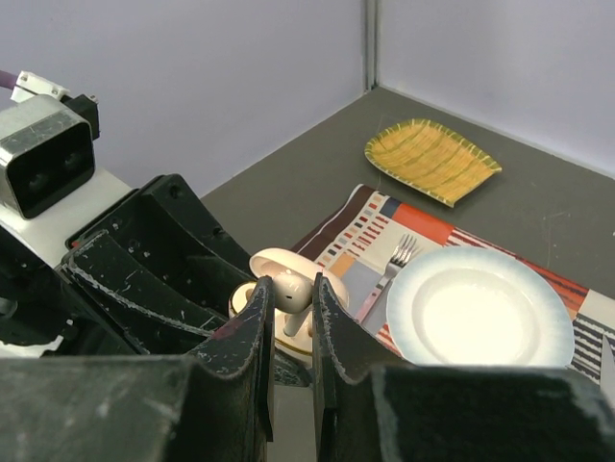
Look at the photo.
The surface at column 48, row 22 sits 47.0 centimetres from the camera.
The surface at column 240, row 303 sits 18.0 centimetres from the camera.
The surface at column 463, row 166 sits 64.7 centimetres from the camera.
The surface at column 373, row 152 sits 69.1 centimetres from the camera.
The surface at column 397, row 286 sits 48.8 centimetres from the camera.
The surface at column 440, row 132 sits 70.7 centimetres from the camera.
